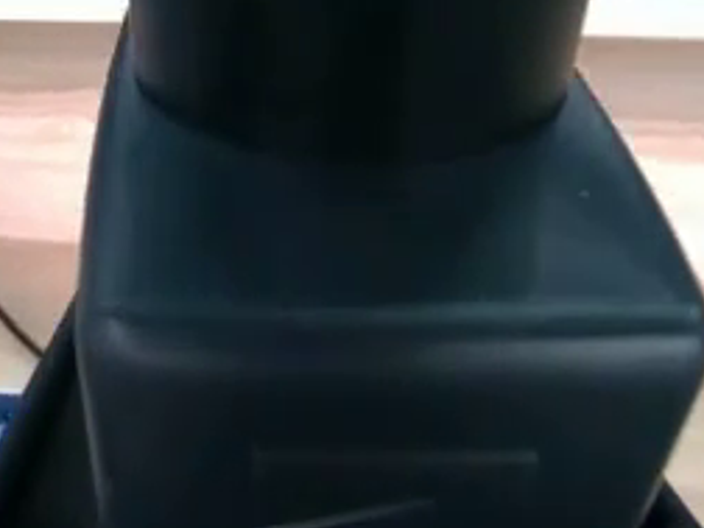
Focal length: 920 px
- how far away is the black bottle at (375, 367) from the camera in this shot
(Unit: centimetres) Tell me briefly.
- The black bottle at (375, 367) has a depth from the camera of 5.4 cm.
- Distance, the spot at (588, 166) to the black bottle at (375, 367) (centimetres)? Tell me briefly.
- The estimated distance from the black bottle at (375, 367) to the spot at (588, 166) is 2.4 cm.
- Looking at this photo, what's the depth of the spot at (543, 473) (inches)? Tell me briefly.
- Relative to the camera, the spot at (543, 473) sits at a depth of 2.4 in.
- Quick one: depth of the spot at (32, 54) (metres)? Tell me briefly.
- Looking through the camera, the spot at (32, 54) is about 0.536 m away.
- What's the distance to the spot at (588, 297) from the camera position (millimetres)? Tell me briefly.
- The distance from the camera to the spot at (588, 297) is 57 mm.
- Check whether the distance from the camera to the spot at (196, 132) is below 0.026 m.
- No.
